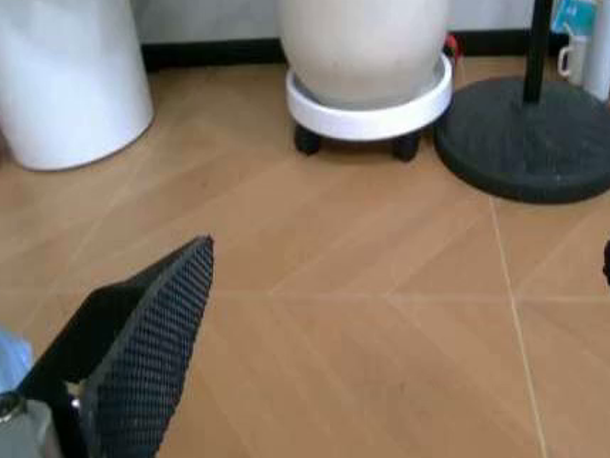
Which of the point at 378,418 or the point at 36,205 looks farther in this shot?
the point at 36,205

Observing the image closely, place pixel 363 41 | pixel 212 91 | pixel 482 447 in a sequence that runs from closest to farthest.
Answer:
pixel 482 447
pixel 363 41
pixel 212 91

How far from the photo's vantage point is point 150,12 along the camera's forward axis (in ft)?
4.99

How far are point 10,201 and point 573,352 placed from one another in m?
1.17

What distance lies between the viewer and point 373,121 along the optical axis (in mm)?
958

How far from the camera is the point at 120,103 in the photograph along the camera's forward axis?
119.0 centimetres

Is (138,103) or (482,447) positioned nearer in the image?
(482,447)

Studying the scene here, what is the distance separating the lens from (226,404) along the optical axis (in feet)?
2.17

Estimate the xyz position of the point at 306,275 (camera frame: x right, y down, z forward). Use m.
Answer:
(0.006, 0.061, 0.817)

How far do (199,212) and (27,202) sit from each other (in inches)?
16.43

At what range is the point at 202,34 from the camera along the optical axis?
153.0 cm

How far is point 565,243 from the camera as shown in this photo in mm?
776

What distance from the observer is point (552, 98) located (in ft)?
3.28

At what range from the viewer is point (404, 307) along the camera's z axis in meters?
0.73

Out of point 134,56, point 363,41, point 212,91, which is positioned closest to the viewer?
point 363,41

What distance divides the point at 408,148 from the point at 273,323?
0.45m

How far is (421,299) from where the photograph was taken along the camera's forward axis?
0.74 meters

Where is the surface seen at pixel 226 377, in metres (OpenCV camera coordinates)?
(-0.112, 0.164, 0.691)

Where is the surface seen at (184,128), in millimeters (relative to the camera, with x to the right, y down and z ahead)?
(-311, -197, 1258)

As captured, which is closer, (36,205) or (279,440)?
(279,440)

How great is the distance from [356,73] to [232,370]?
499 mm

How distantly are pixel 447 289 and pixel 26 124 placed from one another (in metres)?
0.98

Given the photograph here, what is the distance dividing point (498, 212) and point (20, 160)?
1.12 metres
